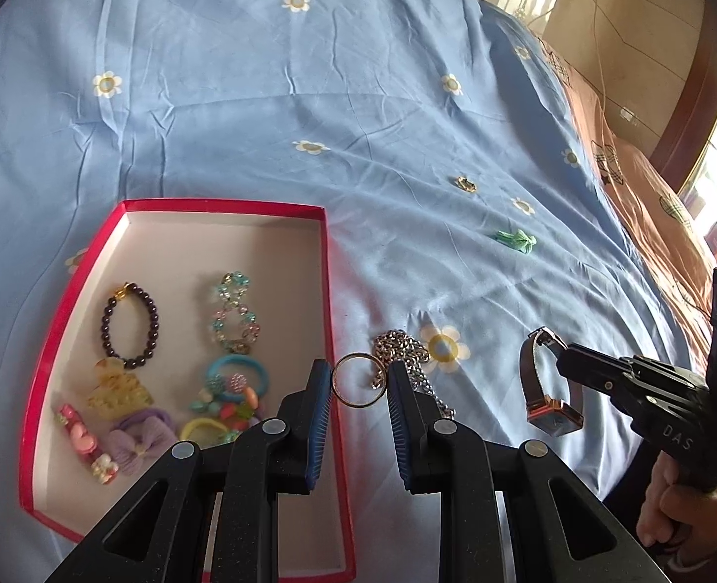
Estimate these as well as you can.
The offset in depth of the surface at <391, 79> relative to the surface at <424, 368> is 217 mm.
From the lens, the surface at <337, 501> is about 146 mm away.
Between the surface at <267, 391> and the surface at <414, 354>, the one closer to the camera is the surface at <267, 391>.
The camera's distance to the surface at <193, 85> comes out to 315 mm.
